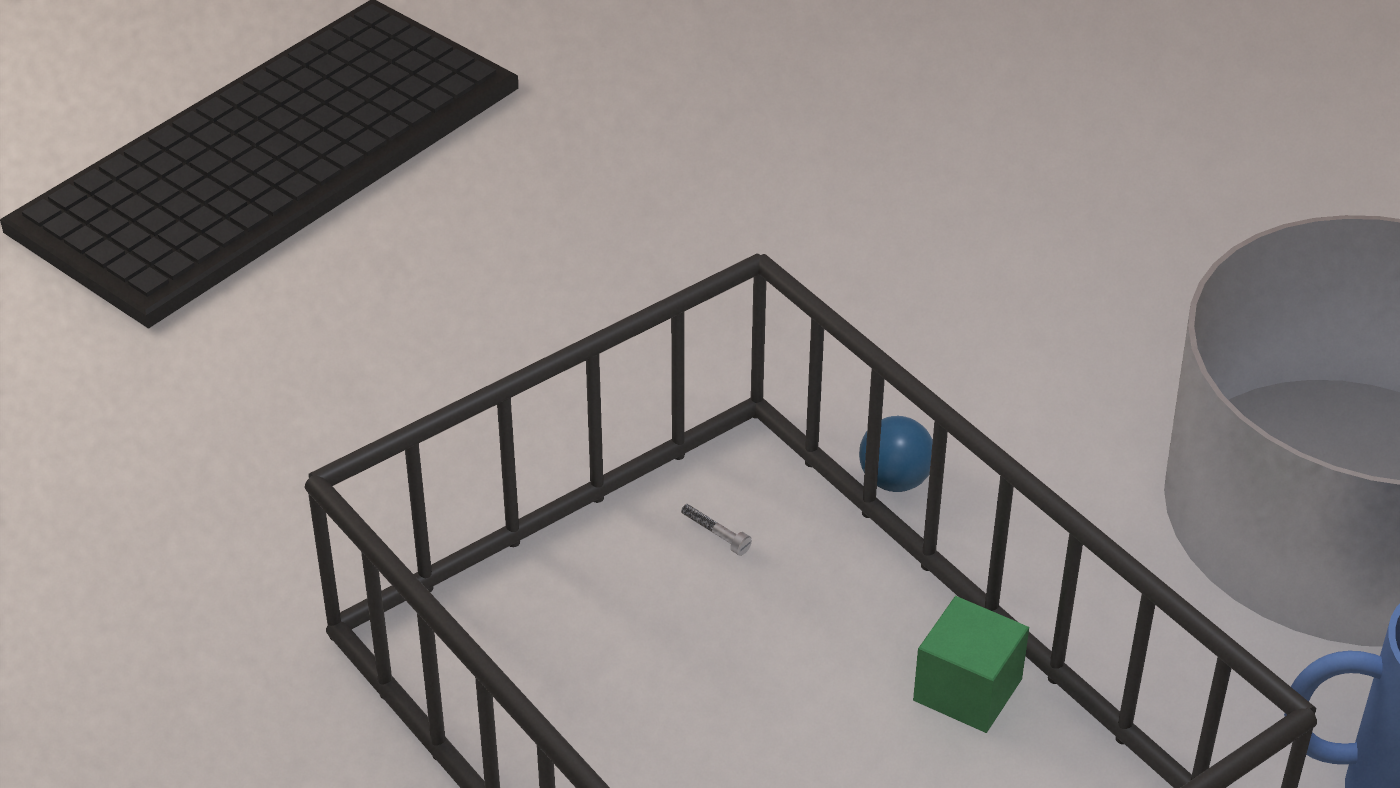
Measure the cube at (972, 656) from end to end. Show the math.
Real size ~ 5.4 cm
Edge pixels: (947, 715), (992, 612)
Size in the image = sqrt((992 - 947)**2 + (715 - 612)**2) = 112 px
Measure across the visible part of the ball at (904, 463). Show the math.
Real size ~ 3.8 cm
Edge pixels: (902, 491), (908, 417)
Size in the image = sqrt((908 - 902)**2 + (491 - 417)**2) = 74 px
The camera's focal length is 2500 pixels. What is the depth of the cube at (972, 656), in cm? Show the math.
Distance from the camera = focal length * real size / size in the image = 2500 * 5.4 / 112 = 120.5 cm
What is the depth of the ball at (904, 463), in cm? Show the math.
Distance from the camera = focal length * real size / size in the image = 2500 * 3.8 / 74 = 128.4 cm
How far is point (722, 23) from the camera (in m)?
1.63
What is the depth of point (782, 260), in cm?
145.4
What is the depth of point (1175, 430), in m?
1.28
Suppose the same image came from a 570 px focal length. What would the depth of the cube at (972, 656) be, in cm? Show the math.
Distance from the camera = focal length * real size / size in the image = 570 * 5.4 / 112 = 27.5 cm
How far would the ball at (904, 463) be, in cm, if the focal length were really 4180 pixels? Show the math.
Distance from the camera = focal length * real size / size in the image = 4180 * 3.8 / 74 = 214.6 cm
